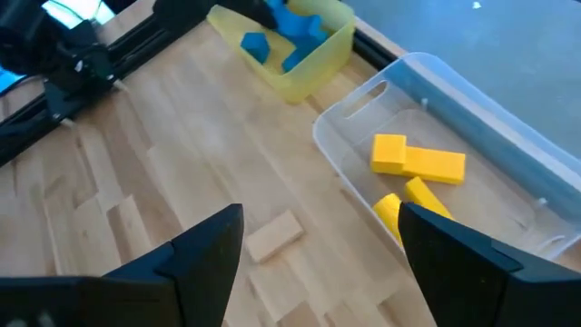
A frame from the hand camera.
Is the blue block at (255, 44) narrower than 3 cm or not? (Y/N) Answer: N.
Could you work out how the wood block at (281, 231) must move to reach the yellow bin at (297, 83), in terms of the camera's left/right, up/down and forward/back? No need to be exact. Answer: 2 cm right, 17 cm up and 5 cm forward.
Is the wood block at (281, 231) under 1.7 cm across? (Y/N) Answer: N.
in the photo, does the wood block at (281, 231) have to go down or up to get to the blue block at (255, 44)? Answer: Up.
